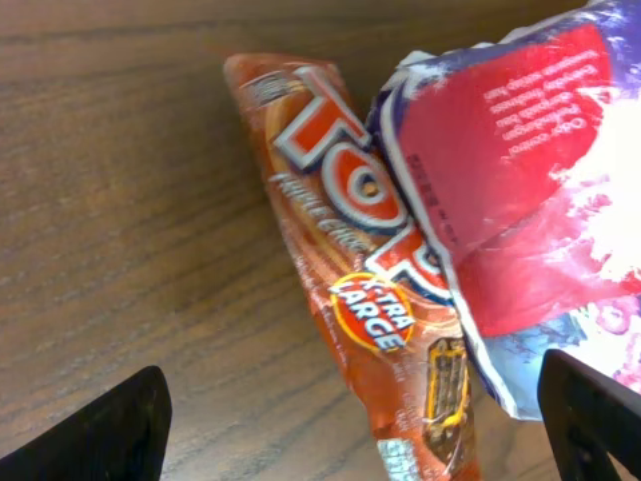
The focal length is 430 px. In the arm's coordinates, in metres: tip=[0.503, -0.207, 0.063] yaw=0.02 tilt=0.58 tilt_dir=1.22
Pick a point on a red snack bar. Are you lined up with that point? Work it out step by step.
Red snack bar: pixel (374, 282)
Where the gripper would land: (300, 352)
Error right in the picture: about 0.016 m
Error up in the picture: about 0.026 m
Picture right, in the arm's axes = (cos(yaw), sin(yaw)) = (cos(0.02), sin(0.02)) = (1.000, 0.020)
Picture up, in the arm's axes = (-sin(yaw), cos(yaw)) = (-0.020, 1.000)
Move = error right * picture right + error up * picture up = 0.016 * (1.000, 0.020) + 0.026 * (-0.020, 1.000) = (0.015, 0.026) m
New position = tip + move = (0.503, -0.207) + (0.015, 0.026) = (0.518, -0.181) m
Length of the move = sqrt(0.015^2 + 0.026^2) = 0.030 m
Lined up (within 0.02 m)? 0.030 >= 0.02, so no
